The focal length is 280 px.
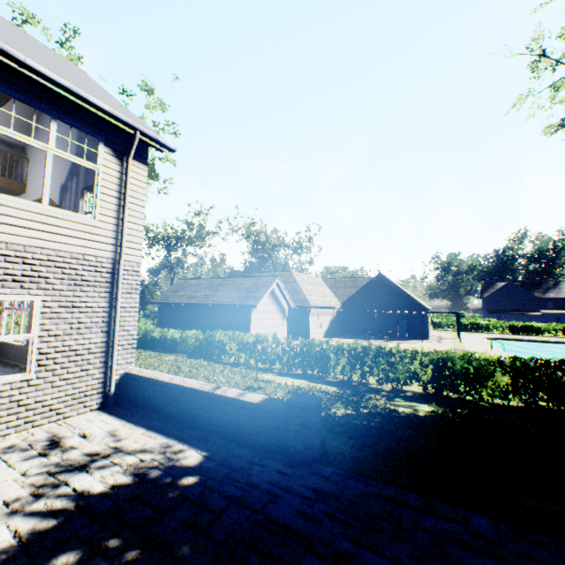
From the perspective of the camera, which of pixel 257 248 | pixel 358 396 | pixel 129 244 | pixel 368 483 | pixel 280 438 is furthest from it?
pixel 257 248

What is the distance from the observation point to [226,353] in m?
16.8

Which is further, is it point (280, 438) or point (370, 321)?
point (370, 321)

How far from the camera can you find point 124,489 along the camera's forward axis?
3779 mm

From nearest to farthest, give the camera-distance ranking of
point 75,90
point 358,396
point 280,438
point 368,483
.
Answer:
1. point 368,483
2. point 280,438
3. point 75,90
4. point 358,396

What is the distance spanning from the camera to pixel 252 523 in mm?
3262

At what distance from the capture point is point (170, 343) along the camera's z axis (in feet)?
62.8

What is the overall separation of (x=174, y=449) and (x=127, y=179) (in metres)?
6.22

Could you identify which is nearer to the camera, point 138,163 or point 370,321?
point 138,163

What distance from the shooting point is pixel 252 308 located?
2020 centimetres

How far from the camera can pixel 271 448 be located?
484 cm

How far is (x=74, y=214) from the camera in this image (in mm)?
6191

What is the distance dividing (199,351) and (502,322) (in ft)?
154

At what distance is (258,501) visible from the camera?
3.61 meters

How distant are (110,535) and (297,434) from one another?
103 inches

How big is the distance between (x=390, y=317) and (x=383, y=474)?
105 ft

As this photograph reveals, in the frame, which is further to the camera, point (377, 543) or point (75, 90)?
point (75, 90)

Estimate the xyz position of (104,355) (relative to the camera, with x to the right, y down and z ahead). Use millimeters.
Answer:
(-4186, 1714, 6648)

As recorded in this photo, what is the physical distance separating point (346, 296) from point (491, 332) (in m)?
25.6

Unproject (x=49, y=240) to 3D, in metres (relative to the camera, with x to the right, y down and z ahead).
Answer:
(-4.75, -0.86, 5.77)

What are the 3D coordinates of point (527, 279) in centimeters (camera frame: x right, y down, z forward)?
(6878, -87, 7931)

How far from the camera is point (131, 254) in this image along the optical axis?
23.9ft

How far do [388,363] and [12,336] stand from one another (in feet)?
39.6
